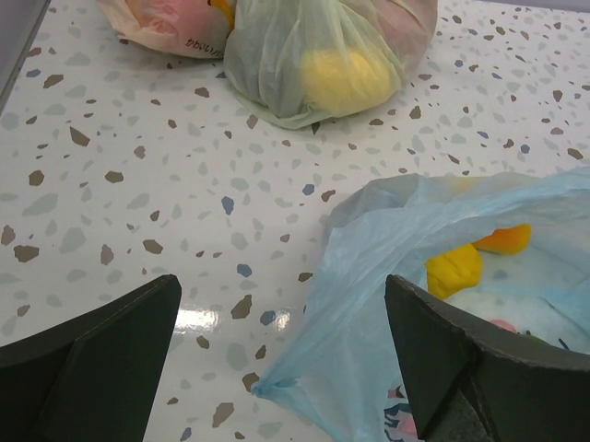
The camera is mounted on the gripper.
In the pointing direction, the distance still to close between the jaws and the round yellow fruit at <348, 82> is 26.6 centimetres.
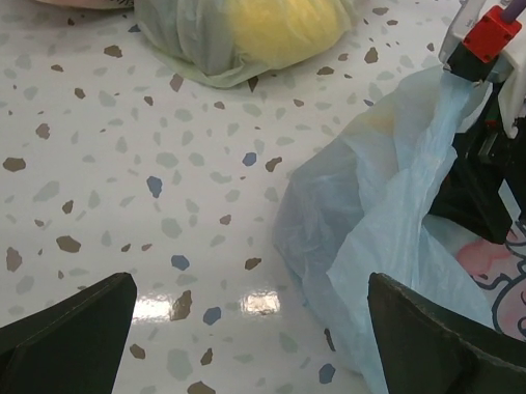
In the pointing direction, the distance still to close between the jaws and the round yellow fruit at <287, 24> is 26.0 centimetres.
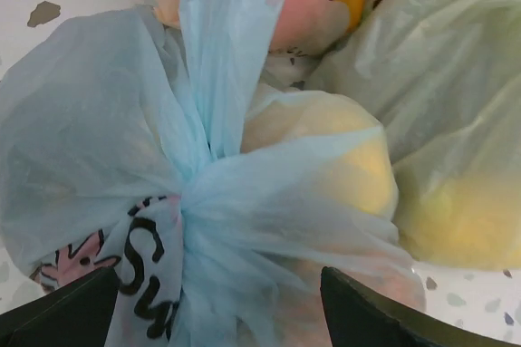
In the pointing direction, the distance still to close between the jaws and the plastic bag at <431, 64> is 9.4 centimetres.
